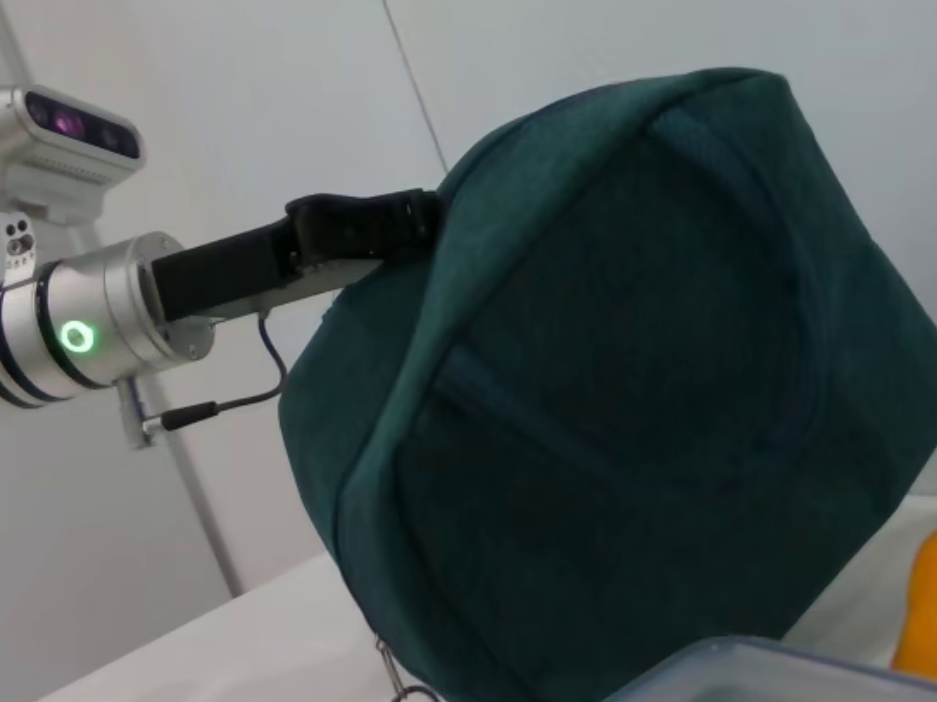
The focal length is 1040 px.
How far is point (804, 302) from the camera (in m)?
0.34
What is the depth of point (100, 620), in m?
1.26
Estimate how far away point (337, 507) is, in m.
0.35
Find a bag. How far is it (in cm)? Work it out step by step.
Location: (646, 423)
Opposite edges: (341, 568), (872, 238)
Span in the image = √((872 − 341)² + (568 − 238)²) = 625 px
Physical span ≈ 21.1 cm
Distance = focal length × physical span / span in the image = 1040 × 21.1 / 625 = 35.1 cm
